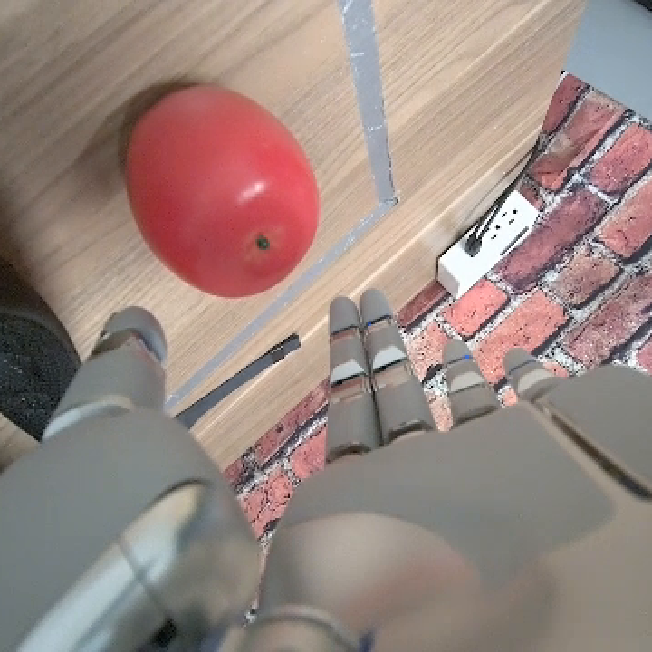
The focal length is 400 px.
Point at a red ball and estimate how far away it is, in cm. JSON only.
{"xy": [223, 189], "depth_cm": 14.3}
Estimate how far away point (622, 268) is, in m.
0.535
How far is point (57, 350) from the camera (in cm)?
16.6
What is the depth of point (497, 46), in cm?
29.1
